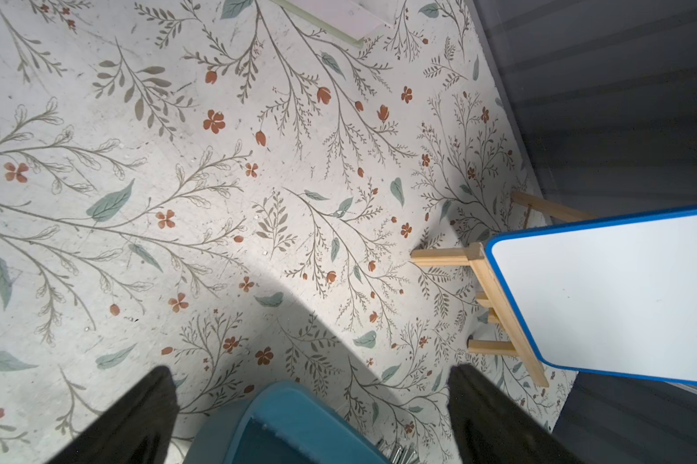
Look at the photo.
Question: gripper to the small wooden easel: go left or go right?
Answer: Looks like right.

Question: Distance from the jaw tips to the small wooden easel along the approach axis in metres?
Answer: Approximately 0.174 m.

